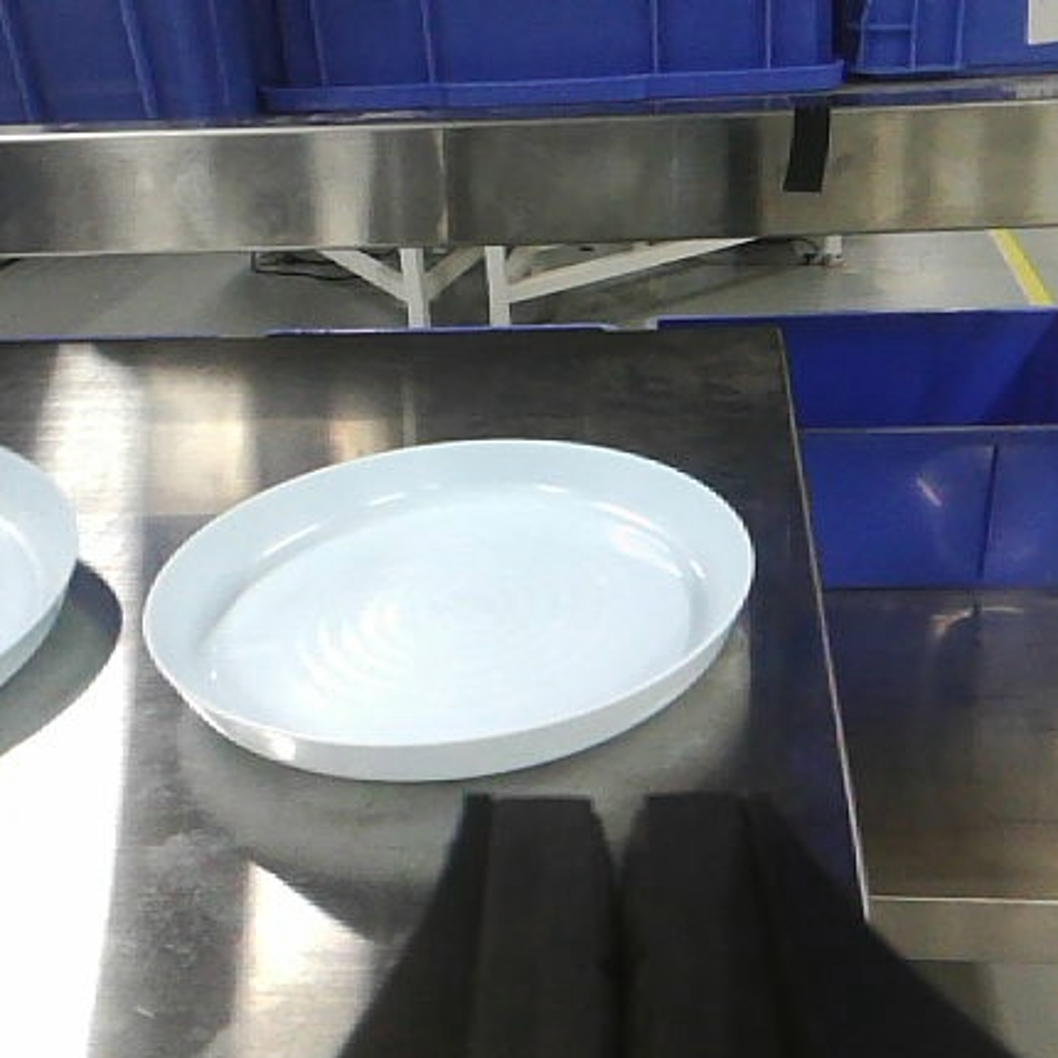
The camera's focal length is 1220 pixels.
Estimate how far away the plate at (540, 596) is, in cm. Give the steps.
Real size ≈ 17.4 cm
Opposite edges: (153, 656), (751, 564)
Size in the image = √((751 − 153)² + (656 − 564)²) = 605 px
Depth = focal length × real size ÷ size in the image = 1220 × 17.4 ÷ 605 = 35.1 cm
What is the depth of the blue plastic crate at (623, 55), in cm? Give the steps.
Real size ≈ 32.9 cm
Opposite edges: (284, 55), (832, 55)
Size in the image = 832 − 284 = 548 px
Depth = focal length × real size ÷ size in the image = 1220 × 32.9 ÷ 548 = 73.2 cm
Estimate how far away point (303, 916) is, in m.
0.278
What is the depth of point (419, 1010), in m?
0.085
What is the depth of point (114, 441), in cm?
52.6
